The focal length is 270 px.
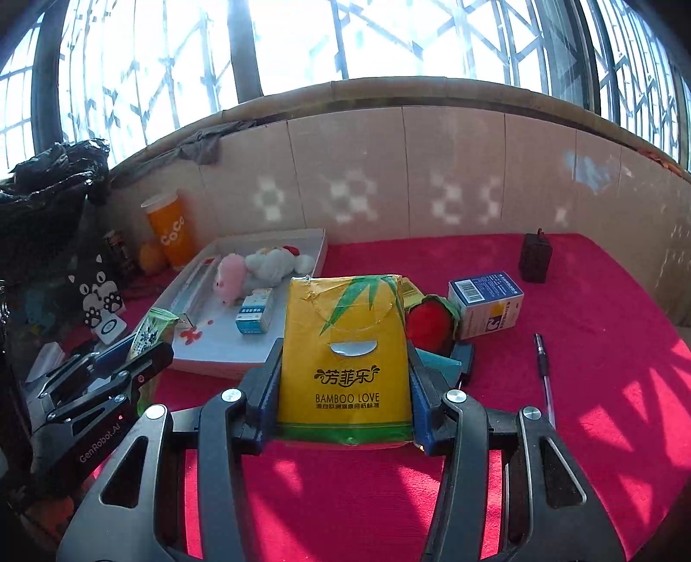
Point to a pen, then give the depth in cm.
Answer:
(545, 376), 20.5 cm

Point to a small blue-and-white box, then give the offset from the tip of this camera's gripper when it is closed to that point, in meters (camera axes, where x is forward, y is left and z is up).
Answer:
(256,318), offset (0.191, 0.109, -0.008)

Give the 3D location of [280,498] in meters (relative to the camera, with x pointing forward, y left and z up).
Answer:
(0.164, 0.051, -0.180)

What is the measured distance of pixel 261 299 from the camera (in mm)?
350

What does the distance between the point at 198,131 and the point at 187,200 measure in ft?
0.499

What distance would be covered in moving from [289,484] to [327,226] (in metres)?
0.433

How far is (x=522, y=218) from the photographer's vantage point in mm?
454

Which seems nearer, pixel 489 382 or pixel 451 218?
pixel 489 382

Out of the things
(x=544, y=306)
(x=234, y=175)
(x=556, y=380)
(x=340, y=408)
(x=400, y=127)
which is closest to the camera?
(x=340, y=408)

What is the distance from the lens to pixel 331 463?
0.190 metres

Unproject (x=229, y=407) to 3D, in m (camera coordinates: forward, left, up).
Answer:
(0.070, 0.035, -0.038)

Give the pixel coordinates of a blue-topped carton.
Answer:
(486, 309)

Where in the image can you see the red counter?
(583, 389)

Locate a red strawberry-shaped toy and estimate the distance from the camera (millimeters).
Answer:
[430, 322], 259 millimeters

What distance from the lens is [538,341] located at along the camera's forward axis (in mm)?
242

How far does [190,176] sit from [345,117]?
1.080ft

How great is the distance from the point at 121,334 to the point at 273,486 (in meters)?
0.370

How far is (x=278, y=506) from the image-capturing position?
0.516ft

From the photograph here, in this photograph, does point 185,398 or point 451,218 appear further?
point 451,218

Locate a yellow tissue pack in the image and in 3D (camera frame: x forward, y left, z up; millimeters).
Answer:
(346, 346), at (97, -1, -24)

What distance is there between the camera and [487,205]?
0.450 metres

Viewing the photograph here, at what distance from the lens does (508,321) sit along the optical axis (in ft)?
0.892

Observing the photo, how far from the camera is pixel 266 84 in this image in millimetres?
456
